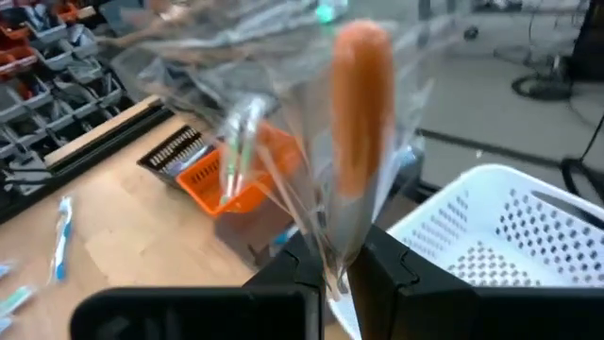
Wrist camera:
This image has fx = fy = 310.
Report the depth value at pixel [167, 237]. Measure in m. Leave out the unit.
0.414
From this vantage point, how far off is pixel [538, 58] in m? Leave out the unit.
2.026
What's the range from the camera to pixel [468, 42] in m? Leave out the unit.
2.434
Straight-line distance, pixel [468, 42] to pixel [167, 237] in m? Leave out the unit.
2.765
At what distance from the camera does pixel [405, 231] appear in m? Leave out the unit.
0.250
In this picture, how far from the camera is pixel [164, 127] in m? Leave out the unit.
0.661
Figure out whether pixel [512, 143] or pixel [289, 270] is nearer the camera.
pixel [289, 270]
